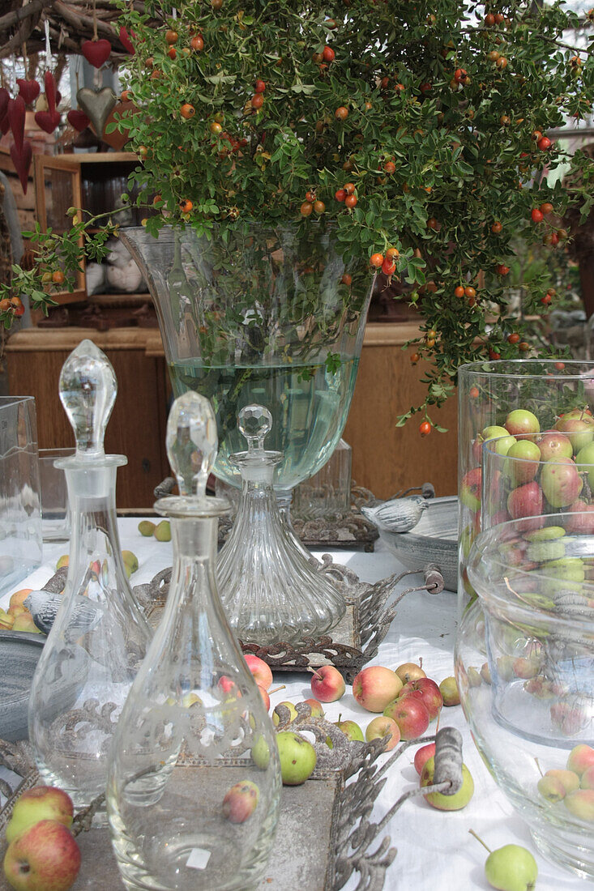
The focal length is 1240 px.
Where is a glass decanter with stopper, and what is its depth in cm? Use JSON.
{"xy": [86, 600], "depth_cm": 83.1}
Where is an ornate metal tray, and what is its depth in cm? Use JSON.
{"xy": [345, 634], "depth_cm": 110.0}
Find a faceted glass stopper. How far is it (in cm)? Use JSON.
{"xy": [88, 397], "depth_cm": 79.1}
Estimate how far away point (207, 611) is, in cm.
74.7
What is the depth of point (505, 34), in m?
1.102
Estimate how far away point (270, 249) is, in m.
1.078
